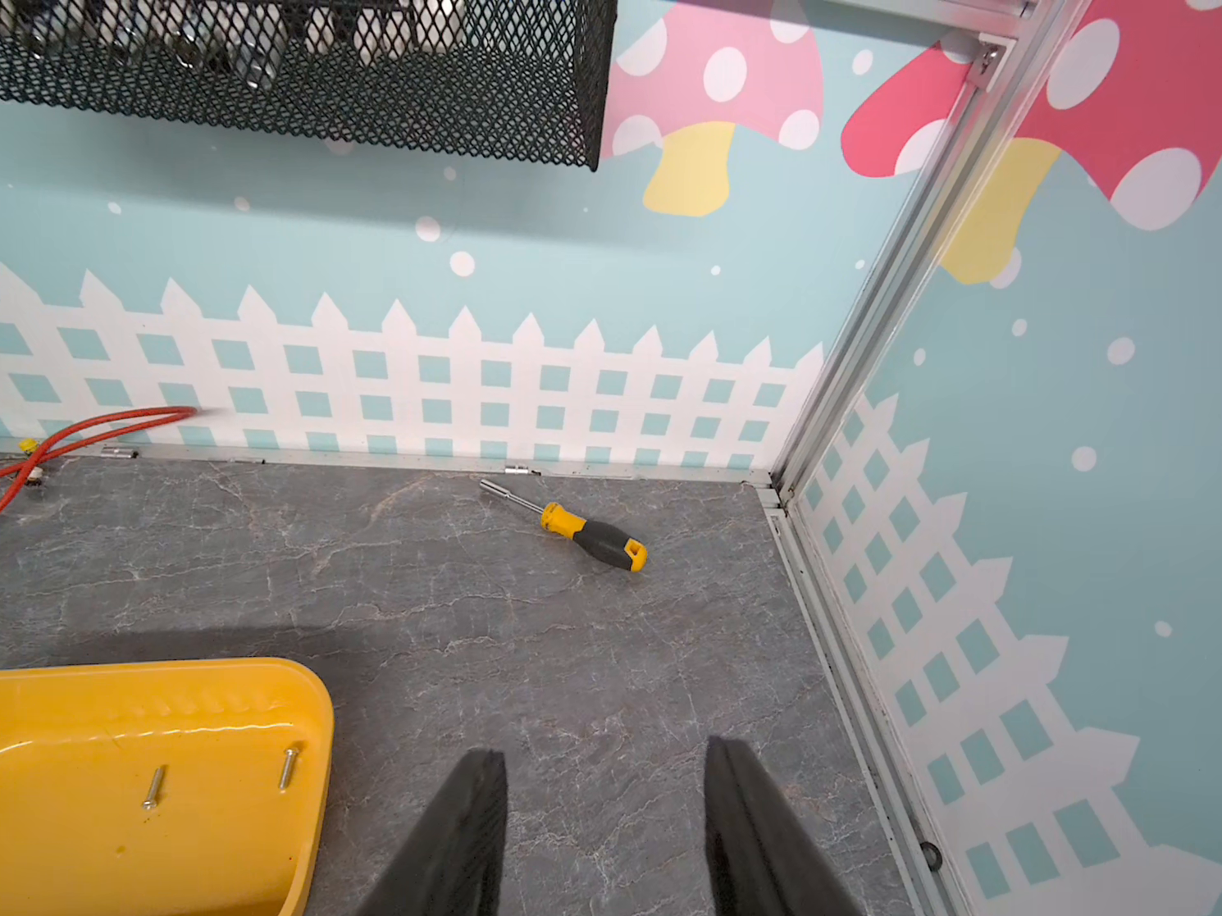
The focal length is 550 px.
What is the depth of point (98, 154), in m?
0.41
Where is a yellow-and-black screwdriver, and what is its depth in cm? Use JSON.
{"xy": [604, 541], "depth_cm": 53.1}
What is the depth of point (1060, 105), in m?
0.39
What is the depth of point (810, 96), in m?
0.43
